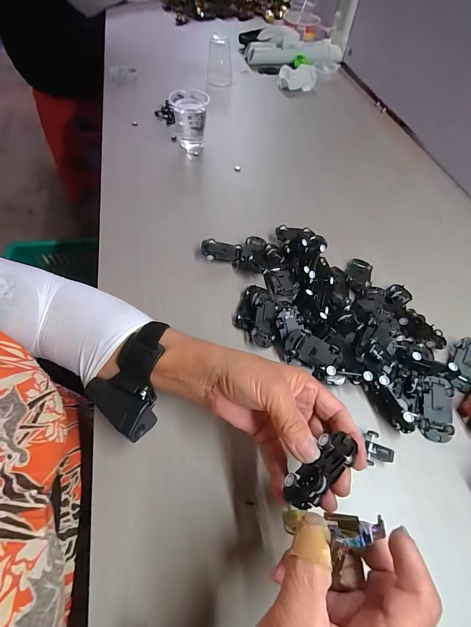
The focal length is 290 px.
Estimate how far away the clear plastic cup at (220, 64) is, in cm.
64.7
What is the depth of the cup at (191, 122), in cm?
51.8
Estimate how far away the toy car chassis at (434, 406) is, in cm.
30.7
